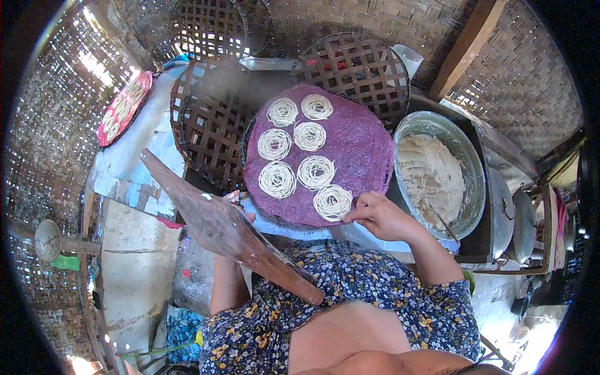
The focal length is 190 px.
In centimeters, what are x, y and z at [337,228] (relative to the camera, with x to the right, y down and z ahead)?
(11.5, 12.3, 58.0)

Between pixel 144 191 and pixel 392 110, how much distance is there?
2.591 ft

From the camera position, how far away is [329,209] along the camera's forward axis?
390 millimetres

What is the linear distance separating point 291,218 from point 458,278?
14.36 inches

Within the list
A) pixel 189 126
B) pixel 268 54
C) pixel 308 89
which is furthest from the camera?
pixel 268 54

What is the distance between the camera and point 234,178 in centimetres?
48.2

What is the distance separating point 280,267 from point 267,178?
23.2cm

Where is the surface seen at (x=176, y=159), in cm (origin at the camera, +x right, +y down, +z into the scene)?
(-30.6, -7.2, 40.1)

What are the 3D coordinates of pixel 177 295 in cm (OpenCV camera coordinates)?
(-99.8, 87.2, 114.2)

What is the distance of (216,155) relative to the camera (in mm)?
440

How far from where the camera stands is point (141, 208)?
0.37m

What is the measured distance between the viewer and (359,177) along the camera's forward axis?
1.342 feet

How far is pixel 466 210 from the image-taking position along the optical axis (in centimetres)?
48.4

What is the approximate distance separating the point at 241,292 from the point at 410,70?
0.80 metres

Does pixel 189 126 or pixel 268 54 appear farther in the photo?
pixel 268 54

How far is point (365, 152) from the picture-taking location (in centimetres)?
42.3

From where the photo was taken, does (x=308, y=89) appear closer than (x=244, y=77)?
Yes

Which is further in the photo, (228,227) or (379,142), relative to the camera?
(379,142)

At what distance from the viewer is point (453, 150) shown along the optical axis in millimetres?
564

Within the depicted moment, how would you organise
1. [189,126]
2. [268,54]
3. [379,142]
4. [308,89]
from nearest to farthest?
[189,126]
[379,142]
[308,89]
[268,54]

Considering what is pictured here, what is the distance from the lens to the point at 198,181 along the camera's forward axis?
404 millimetres

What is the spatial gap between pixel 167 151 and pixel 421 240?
23.82 inches

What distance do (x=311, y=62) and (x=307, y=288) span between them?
0.61 meters
